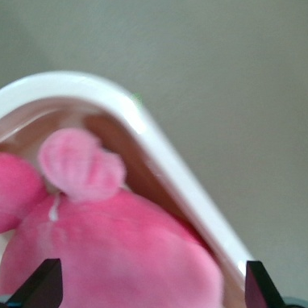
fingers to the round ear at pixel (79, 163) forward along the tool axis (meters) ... 0.059
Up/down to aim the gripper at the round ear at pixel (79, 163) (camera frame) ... up
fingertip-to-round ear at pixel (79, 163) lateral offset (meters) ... 0.057 to the left
